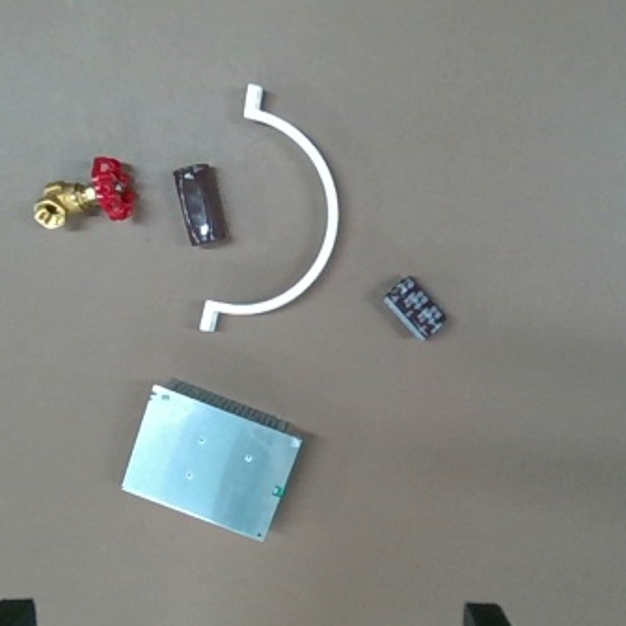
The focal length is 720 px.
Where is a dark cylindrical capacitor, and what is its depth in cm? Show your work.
Pixel: (196, 179)
Endpoints: (191, 167), (210, 243)
Span in pixels = √((210 − 191)² + (243 − 167)²) = 78 px
Actual span ≈ 6.1 cm
Depth = focal length × actual span ÷ span in pixels = 720 × 6.1 ÷ 78 = 56.3 cm
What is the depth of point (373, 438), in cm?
63.0
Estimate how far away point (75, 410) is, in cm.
64.8
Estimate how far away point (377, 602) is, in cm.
66.1
